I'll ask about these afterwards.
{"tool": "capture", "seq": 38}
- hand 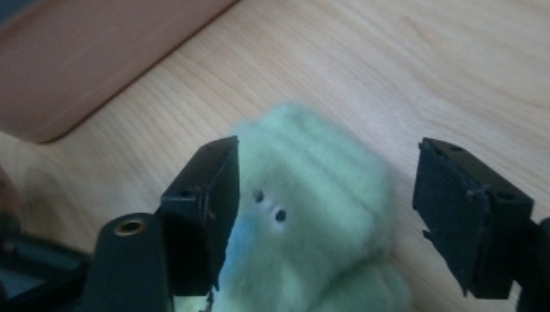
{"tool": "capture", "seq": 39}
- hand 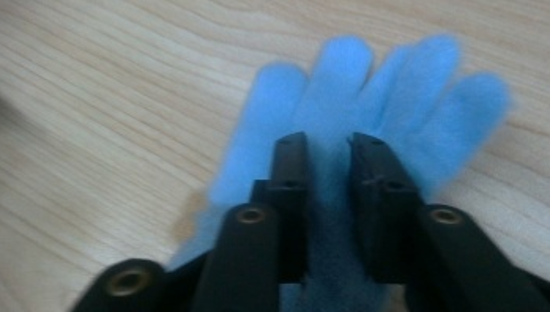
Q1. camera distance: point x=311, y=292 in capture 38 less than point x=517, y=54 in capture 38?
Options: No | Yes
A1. Yes

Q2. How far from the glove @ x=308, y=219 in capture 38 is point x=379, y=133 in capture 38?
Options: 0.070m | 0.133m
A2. 0.070m

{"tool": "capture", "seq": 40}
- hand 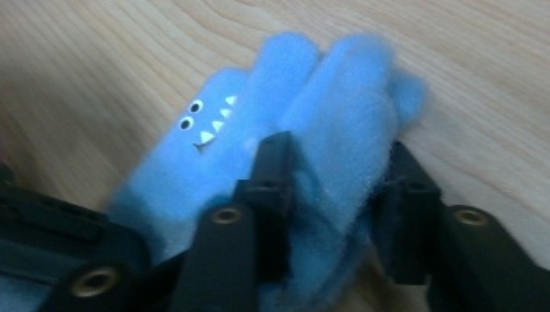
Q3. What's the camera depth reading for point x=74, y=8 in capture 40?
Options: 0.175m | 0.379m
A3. 0.175m

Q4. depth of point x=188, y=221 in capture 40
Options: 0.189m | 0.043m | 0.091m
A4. 0.091m

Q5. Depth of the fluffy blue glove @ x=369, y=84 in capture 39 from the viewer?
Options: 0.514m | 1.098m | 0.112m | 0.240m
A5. 0.112m

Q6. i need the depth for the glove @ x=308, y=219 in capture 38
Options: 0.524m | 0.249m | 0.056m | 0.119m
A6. 0.119m

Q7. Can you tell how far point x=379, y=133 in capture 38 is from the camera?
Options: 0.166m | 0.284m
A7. 0.166m

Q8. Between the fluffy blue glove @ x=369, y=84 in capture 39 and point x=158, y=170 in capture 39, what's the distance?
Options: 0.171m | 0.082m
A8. 0.082m

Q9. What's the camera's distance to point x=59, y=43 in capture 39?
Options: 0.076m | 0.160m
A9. 0.160m

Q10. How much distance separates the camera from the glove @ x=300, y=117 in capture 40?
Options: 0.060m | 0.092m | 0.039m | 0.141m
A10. 0.092m

